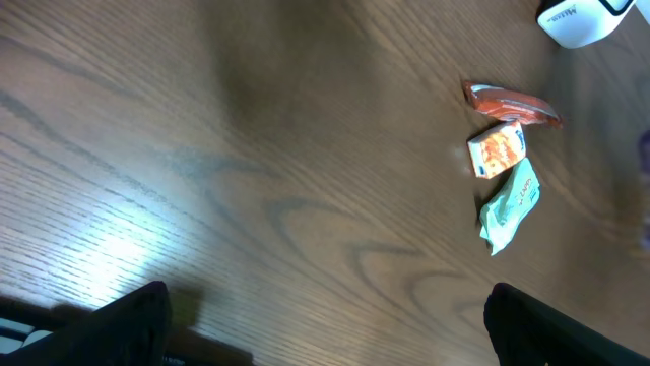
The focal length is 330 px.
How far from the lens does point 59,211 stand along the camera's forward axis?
28.4 centimetres

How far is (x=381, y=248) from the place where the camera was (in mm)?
407

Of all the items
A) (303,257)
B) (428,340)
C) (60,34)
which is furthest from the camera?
(428,340)

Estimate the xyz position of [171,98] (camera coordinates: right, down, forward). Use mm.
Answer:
(-145, -80, 306)

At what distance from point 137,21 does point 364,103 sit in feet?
0.768

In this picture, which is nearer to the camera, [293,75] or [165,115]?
[165,115]

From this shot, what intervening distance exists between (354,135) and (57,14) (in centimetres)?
28.9

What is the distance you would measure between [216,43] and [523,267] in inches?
20.51

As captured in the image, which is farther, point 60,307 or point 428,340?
point 428,340

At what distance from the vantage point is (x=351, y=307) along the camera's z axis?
40.1cm

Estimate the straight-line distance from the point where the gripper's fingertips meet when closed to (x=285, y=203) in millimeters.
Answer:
266

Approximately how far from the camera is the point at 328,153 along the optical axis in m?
0.368

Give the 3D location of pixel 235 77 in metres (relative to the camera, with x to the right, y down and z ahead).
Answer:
(-0.091, -0.104, 0.325)

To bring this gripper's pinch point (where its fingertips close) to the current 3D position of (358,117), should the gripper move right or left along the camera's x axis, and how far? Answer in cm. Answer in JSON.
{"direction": "right", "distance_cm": 3.6}

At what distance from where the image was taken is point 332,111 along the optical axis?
1.197 ft

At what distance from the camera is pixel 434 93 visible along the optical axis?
1.349ft

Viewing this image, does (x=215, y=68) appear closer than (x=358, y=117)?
Yes

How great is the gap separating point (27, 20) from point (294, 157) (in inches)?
9.72

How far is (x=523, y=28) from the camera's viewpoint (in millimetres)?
455

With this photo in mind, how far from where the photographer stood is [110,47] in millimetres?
285

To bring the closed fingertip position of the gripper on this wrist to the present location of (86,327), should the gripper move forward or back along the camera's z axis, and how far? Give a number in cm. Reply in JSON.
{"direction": "back", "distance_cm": 2.9}

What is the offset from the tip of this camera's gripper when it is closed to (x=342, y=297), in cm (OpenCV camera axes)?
(2.0, 10.2, 30.0)

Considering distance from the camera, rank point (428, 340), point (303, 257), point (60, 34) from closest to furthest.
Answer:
point (60, 34), point (303, 257), point (428, 340)

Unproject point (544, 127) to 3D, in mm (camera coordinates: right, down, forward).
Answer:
(325, -84, 489)

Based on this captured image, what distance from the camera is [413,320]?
0.437 metres

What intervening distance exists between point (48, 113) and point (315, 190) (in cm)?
24.9

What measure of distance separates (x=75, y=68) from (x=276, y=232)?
233 millimetres
